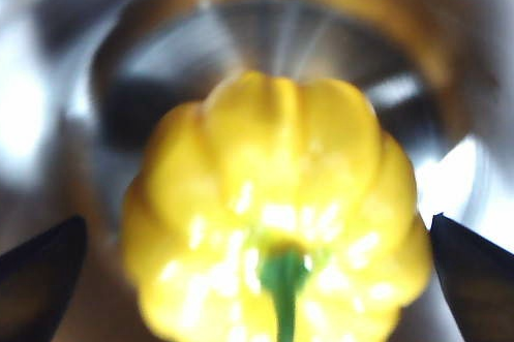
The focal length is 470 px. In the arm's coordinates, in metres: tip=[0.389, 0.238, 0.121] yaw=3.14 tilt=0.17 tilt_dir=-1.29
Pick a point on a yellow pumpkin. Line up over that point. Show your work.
Yellow pumpkin: pixel (275, 276)
Spot straight below the gripper: (261, 230)
Gap right in the picture ≈ 0.004 m
Gap up in the picture ≈ 0.002 m
Picture right, in the arm's axes = (cos(yaw), sin(yaw)) = (cos(3.14), sin(3.14)) = (-1.000, 0.002)
Picture up, in the arm's axes = (-sin(yaw), cos(yaw)) = (-0.002, -1.000)
Move = gap right × picture right + gap up × picture up = 0.004 × (-1.000, 0.002) + 0.002 × (-0.002, -1.000) = (-0.004, -0.002) m
New position = tip + move = (0.389, 0.238) + (-0.004, -0.002) = (0.385, 0.236) m
Length of the move = √((-0.004)² + (-0.002)²) = 0.004 m
Lined up before the move (within 0.02 m)? 0.004 < 0.02, so yes
